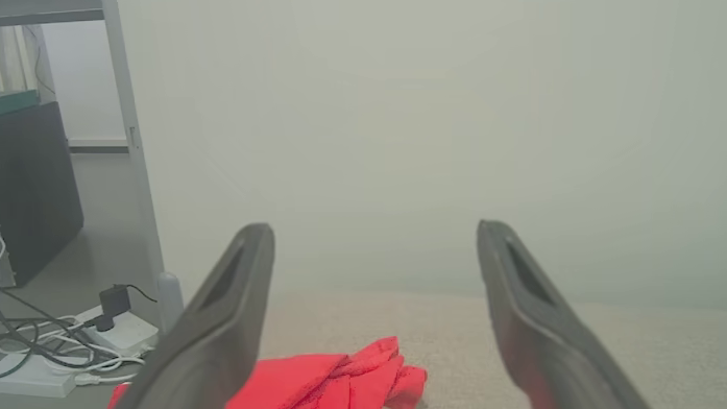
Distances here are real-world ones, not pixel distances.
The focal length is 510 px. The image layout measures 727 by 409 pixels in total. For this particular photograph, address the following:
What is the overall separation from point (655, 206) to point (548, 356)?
75.9 centimetres

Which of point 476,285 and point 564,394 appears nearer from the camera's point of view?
point 564,394

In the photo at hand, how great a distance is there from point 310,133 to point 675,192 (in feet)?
1.777

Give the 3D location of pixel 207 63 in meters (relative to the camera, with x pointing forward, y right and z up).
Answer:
(0.788, -0.238, 0.216)

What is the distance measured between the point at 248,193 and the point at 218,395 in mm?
791

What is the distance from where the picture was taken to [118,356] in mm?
1108

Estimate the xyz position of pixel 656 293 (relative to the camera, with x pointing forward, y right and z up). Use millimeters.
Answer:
(754, 445, -136)

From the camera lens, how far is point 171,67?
2.627 ft

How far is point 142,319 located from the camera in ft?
4.166

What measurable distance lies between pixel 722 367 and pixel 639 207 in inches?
14.78

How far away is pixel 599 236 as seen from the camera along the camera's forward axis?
75.0cm

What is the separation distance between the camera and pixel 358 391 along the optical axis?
1.087 ft

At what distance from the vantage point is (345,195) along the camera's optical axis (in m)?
0.813

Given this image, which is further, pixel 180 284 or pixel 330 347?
pixel 180 284

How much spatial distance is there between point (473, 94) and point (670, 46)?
0.867 ft

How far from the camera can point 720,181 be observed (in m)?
0.689

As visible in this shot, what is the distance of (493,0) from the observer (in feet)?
2.230

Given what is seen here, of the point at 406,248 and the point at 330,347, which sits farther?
the point at 406,248

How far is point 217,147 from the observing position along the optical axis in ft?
2.727

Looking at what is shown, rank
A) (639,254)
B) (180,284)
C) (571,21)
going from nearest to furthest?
1. (571,21)
2. (639,254)
3. (180,284)

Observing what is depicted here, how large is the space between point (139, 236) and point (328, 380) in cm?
167.2

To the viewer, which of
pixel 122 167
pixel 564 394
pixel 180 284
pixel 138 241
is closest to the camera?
pixel 564 394

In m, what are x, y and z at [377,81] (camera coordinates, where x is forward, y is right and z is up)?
(0.745, 0.020, 0.179)
